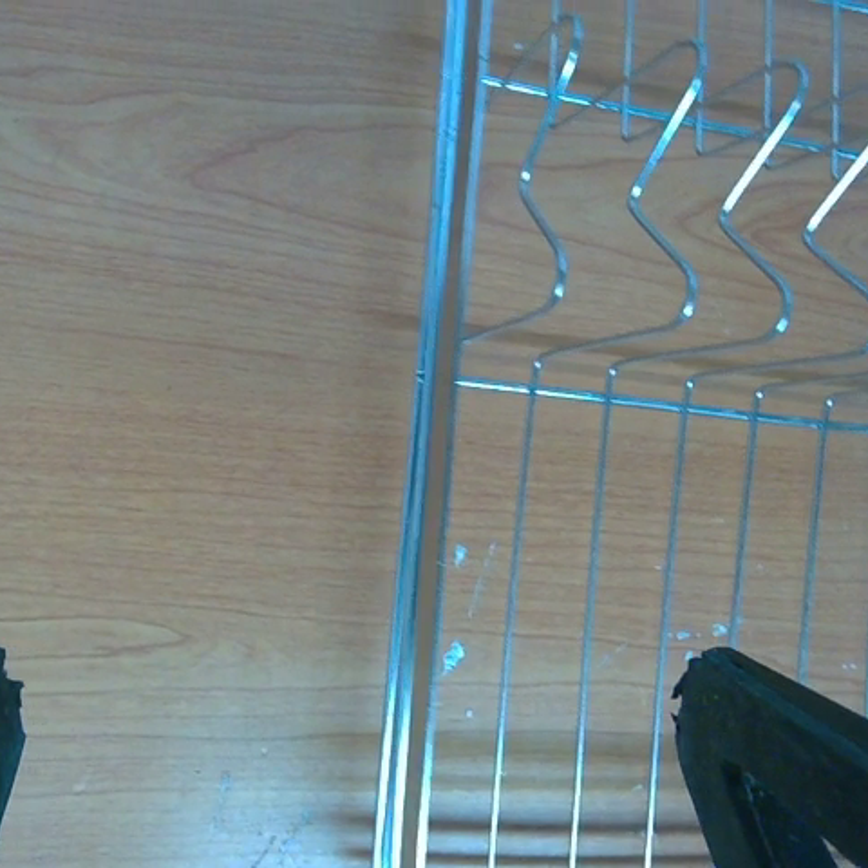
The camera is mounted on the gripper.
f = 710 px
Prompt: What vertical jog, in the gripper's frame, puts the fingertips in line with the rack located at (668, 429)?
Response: down 0.046 metres

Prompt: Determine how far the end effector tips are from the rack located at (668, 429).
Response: 0.235 metres

